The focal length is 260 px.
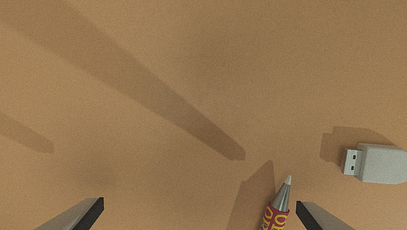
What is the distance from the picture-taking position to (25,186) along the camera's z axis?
0.494 ft

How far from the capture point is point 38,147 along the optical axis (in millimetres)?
147

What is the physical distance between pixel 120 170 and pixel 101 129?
0.084 ft

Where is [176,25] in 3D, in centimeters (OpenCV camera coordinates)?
(-1.4, -4.8, 13.6)

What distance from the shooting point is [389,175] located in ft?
0.450

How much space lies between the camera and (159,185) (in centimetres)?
15.0

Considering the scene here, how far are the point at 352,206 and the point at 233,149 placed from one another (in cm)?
7.8

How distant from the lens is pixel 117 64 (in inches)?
5.50

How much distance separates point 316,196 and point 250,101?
6.9 centimetres

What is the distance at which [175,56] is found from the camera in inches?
5.46

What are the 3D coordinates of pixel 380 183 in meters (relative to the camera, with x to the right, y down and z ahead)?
(0.102, 0.040, 0.148)

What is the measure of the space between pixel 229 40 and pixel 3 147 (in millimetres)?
143

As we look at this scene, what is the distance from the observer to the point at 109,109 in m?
0.143

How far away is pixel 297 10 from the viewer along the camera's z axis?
0.442 feet
